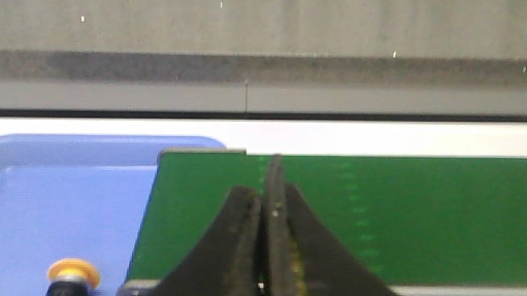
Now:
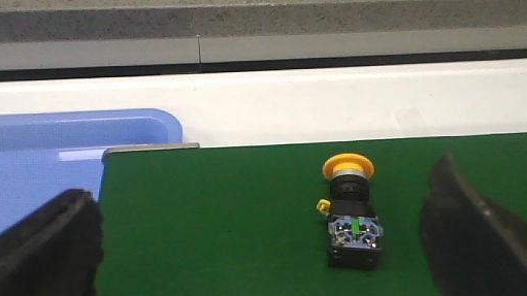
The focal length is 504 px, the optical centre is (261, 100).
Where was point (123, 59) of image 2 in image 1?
[177, 103]
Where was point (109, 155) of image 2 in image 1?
[164, 154]
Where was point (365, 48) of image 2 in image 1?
[400, 106]
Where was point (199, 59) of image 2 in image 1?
[245, 108]
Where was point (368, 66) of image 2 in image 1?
[404, 124]
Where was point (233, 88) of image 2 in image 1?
[275, 134]
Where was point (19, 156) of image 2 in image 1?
[76, 171]
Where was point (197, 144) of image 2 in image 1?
[244, 151]
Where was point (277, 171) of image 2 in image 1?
[318, 175]
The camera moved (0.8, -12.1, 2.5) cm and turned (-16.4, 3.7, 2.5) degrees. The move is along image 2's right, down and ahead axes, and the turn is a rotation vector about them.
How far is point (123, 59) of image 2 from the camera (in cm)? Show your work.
Same point in image 1: (177, 103)
Lens distortion: small
With the camera's turn undone = (177, 103) rotated by (16.4, -3.7, -2.5) degrees = (136, -41)
Disparity in y = -41 - 59 = -100 px
Pixels from centre = -41 - 100 = -141 px
Depth = (focal length * move down - pixels from centre * move ahead) / disparity = (504 * (-12.1) - (-141) * 2.5) / (-100) = (-6098.4 - (-352.5)) / (-100) = -5745.9 / (-100) = 57.5 cm
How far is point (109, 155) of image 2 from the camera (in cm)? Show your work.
Same point in image 1: (164, 154)
Lens distortion: small
With the camera's turn undone = (164, 154) rotated by (16.4, -3.7, -2.5) degrees = (128, 13)
Disparity in y = 13 - 155 = -142 px
Pixels from centre = 13 - 100 = -87 px
Depth = (focal length * move down - pixels from centre * move ahead) / disparity = (504 * (-12.1) - (-87) * 2.5) / (-142) = (-6098.4 - (-217.5)) / (-142) = -5880.9 / (-142) = 41.4 cm
